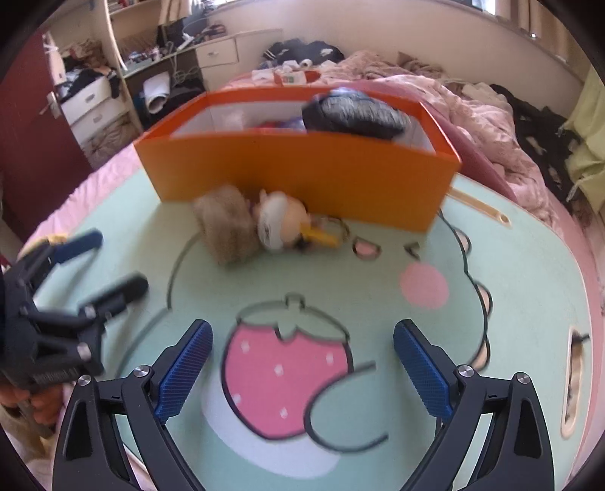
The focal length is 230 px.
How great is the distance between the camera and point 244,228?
0.405ft

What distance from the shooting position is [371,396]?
0.094 m

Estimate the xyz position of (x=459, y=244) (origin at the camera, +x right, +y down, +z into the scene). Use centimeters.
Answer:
(12.3, -0.9, 15.1)

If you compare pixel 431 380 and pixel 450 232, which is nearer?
pixel 431 380

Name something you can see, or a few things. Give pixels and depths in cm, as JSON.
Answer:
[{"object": "furry brown plush toy", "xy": [227, 230], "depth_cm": 11.9}, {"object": "dark garment", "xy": [356, 113], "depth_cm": 10.5}, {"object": "orange box", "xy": [303, 173], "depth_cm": 13.5}]

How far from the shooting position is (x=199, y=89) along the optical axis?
1.203 metres

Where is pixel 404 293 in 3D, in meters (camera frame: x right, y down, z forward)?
(0.061, 0.022, 0.128)

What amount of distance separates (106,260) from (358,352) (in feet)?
0.664

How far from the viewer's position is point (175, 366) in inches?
2.84

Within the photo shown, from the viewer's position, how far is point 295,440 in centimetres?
8.1

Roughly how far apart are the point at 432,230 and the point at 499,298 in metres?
0.076

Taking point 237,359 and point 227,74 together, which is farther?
point 227,74

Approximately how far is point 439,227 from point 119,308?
0.751 ft

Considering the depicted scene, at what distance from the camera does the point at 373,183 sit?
0.131 metres

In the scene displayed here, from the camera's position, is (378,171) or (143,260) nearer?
(378,171)

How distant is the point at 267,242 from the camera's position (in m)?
0.130

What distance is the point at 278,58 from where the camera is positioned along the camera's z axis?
0.963 meters

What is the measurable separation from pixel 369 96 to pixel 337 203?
0.435 ft
